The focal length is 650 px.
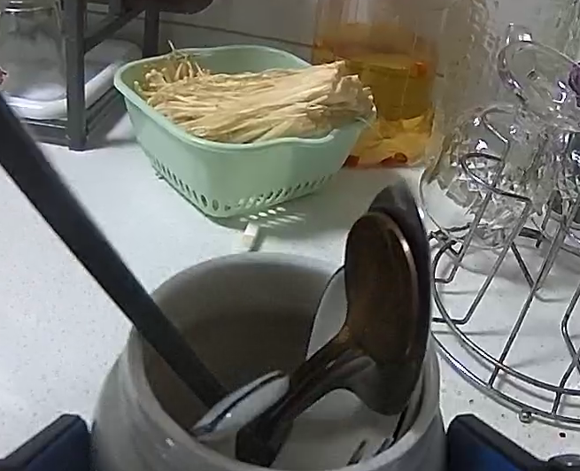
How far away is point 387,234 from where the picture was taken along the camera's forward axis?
0.101 metres

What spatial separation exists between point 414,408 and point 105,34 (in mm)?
402

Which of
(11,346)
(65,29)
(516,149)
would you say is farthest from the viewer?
(65,29)

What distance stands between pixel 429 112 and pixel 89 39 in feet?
0.819

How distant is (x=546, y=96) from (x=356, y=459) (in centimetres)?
25.4

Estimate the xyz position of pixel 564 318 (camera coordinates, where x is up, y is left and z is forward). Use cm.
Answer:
(-4.6, -15.7, 34.9)

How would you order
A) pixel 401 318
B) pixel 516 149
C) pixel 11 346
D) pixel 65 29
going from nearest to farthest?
1. pixel 401 318
2. pixel 11 346
3. pixel 516 149
4. pixel 65 29

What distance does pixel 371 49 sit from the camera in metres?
0.433

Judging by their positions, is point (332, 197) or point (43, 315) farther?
point (332, 197)

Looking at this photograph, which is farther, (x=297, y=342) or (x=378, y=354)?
(x=297, y=342)

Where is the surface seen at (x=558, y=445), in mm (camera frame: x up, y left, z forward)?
(-97, -127, 279)

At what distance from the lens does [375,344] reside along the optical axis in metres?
0.109

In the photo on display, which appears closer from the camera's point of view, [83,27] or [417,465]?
[417,465]

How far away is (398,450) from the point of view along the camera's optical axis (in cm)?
10.7

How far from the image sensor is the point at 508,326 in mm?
346

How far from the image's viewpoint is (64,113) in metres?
0.441

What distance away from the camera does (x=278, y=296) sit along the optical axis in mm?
148

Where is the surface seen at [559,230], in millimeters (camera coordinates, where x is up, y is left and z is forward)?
(4, -155, 355)

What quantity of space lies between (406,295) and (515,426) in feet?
0.728

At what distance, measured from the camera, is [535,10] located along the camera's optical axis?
389mm

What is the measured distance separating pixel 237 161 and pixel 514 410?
19.2 centimetres

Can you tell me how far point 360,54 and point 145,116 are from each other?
15.7 cm

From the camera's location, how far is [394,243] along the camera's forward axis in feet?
0.328
